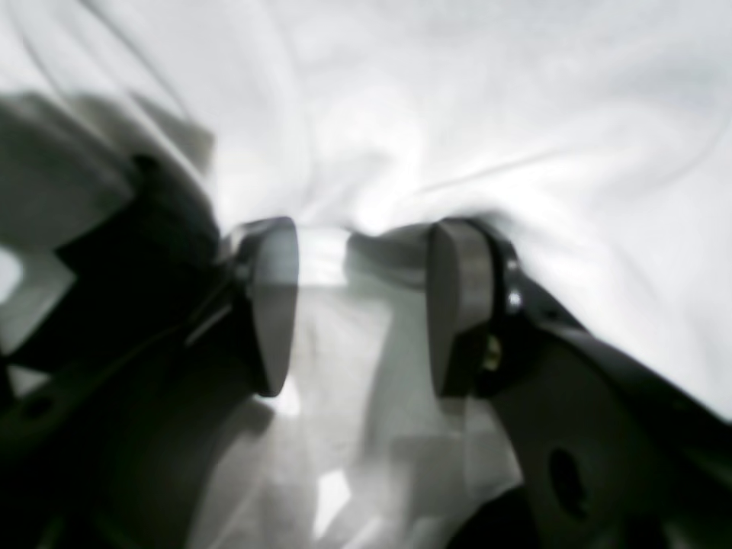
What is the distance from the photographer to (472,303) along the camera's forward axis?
0.081 metres

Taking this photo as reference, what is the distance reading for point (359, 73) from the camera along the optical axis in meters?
0.101

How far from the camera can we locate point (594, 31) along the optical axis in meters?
0.113

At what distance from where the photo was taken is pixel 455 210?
10.5 cm

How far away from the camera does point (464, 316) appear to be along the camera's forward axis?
3.21 inches

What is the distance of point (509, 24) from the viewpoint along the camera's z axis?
109 millimetres
